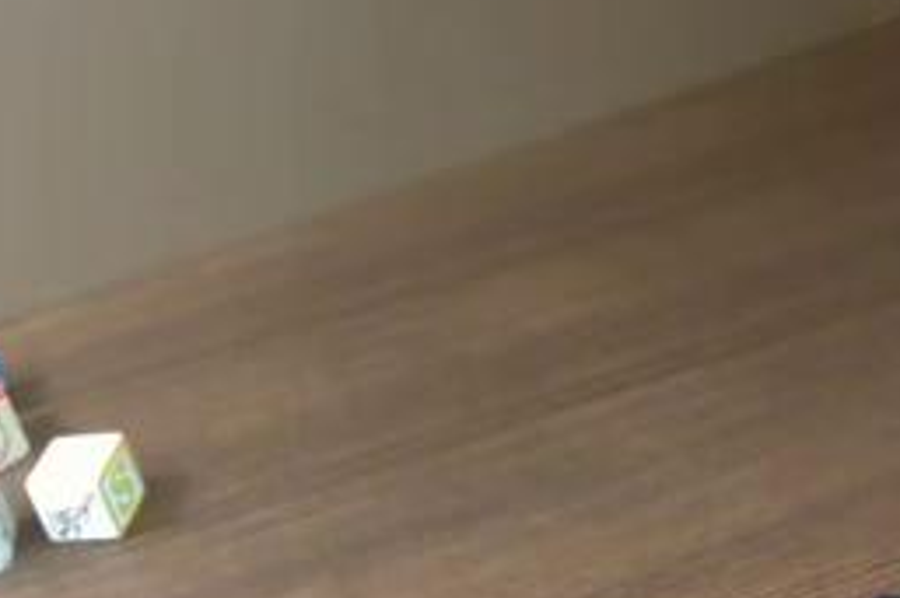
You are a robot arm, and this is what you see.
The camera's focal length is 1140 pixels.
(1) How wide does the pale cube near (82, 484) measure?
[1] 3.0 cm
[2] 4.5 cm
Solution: 2
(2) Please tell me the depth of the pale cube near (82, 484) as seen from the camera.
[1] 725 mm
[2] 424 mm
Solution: 2
